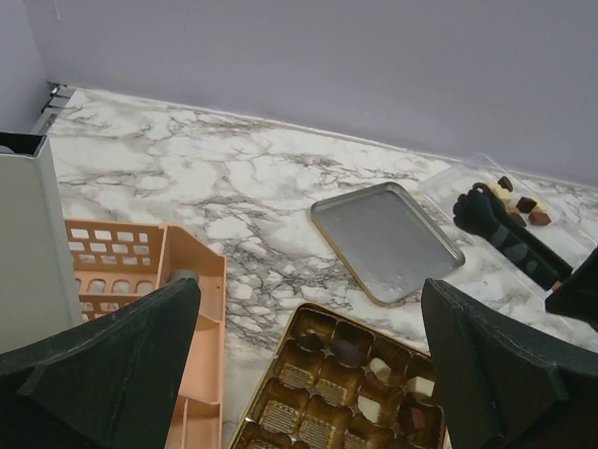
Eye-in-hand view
the tray at (390, 244) lateral offset from jaws = Right 10.0 cm
the shallow orange plastic organiser at (124, 259) camera distance = 42.7 cm
sideways alignment to the shallow orange plastic organiser at (124, 259) = Left 21.2 cm
the tray at (390, 244) approach depth from the gripper tips = 28.9 cm
